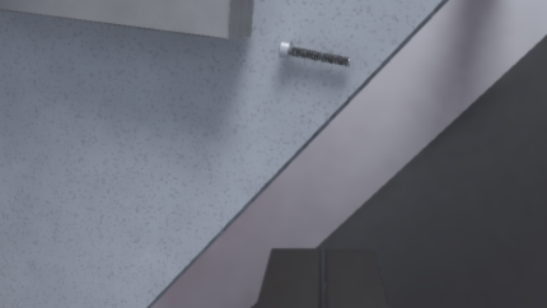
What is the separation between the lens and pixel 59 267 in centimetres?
31.6

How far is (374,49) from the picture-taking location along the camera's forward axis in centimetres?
22.1

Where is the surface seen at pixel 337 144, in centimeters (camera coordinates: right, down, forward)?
(16.3, -2.5, 120.9)

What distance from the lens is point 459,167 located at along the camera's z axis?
2.596 feet

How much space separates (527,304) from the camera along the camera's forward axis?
37.5 centimetres

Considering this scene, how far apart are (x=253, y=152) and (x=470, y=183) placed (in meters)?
0.531

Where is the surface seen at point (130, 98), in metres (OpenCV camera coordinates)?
(-0.077, -0.030, 0.268)

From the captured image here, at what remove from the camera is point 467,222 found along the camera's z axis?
595 mm

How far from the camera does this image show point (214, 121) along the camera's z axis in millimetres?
256

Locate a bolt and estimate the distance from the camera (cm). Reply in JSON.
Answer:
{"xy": [291, 50], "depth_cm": 22.7}

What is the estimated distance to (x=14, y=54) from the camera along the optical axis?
0.282m

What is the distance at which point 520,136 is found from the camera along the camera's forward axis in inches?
26.06

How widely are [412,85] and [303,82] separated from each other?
3.083 ft
